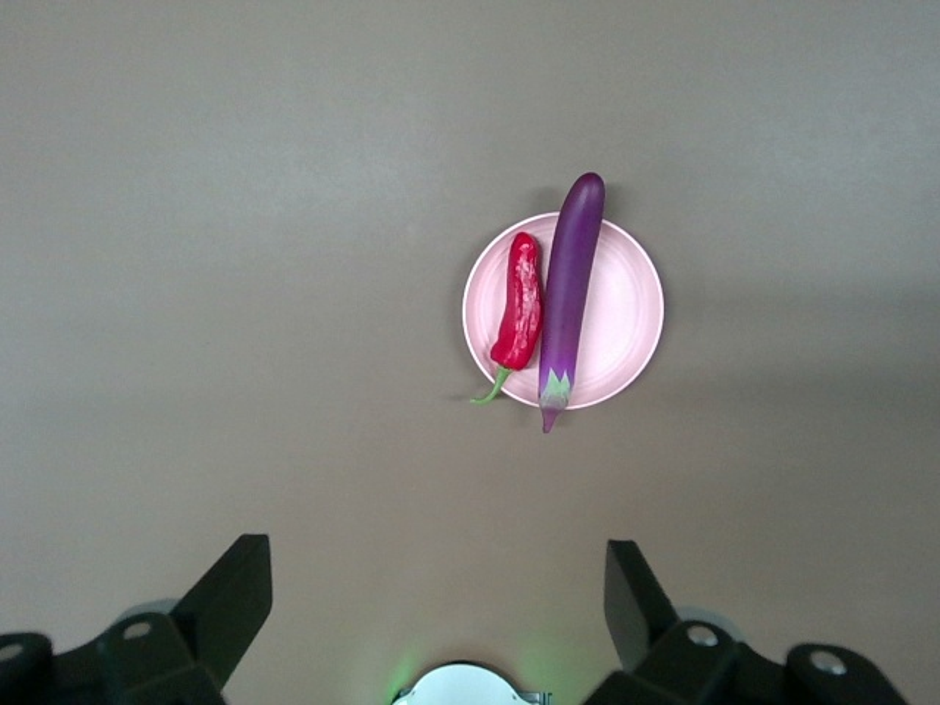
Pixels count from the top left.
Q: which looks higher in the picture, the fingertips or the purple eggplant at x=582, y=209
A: the purple eggplant at x=582, y=209
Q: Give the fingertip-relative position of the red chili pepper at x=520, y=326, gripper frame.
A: 2 inches to the right, 2 inches up, 16 inches forward
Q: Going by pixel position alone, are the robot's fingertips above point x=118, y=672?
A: yes
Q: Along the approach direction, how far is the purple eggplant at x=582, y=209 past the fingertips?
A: about 14 inches
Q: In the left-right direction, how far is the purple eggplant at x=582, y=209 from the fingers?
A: 4 inches to the right
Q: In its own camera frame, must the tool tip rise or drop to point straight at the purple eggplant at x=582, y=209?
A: up
